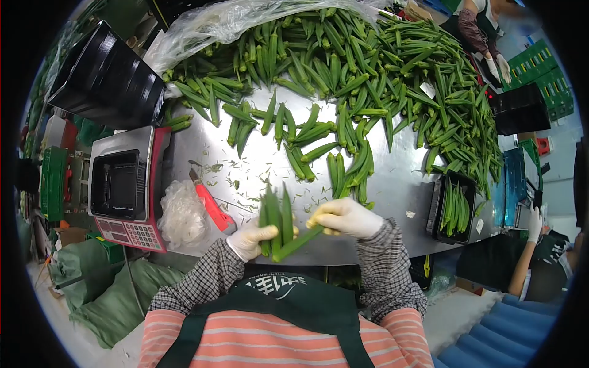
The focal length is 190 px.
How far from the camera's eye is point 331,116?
1.569 feet

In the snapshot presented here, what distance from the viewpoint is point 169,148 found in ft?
1.34

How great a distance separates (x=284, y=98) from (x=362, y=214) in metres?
0.36

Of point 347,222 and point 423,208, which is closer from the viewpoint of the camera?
point 347,222

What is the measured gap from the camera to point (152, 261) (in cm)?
112.3

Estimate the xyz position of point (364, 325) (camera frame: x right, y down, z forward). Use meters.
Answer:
(0.086, 0.192, 0.194)

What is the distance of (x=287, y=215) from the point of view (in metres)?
0.34

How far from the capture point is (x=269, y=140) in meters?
0.45

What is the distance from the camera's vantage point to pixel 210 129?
43.5 cm

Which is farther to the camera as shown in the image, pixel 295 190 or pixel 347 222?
pixel 295 190

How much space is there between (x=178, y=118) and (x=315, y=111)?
371mm

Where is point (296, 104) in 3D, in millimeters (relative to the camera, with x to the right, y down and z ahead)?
(-13, -216, 467)

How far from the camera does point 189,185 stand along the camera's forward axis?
0.40 meters

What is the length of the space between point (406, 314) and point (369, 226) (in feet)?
0.61

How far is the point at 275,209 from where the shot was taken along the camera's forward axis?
33.3cm

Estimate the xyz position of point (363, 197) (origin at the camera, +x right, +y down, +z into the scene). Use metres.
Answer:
(0.151, 0.030, 0.439)

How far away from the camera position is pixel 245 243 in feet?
1.01

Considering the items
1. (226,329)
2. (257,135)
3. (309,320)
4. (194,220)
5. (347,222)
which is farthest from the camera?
(257,135)

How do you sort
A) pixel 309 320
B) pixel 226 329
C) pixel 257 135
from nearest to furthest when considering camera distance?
pixel 226 329 < pixel 309 320 < pixel 257 135

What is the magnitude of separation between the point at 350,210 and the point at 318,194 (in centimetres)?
16.3

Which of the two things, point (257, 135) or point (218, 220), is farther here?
point (257, 135)

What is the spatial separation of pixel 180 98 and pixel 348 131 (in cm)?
48.0

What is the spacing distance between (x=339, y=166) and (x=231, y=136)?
0.27 m
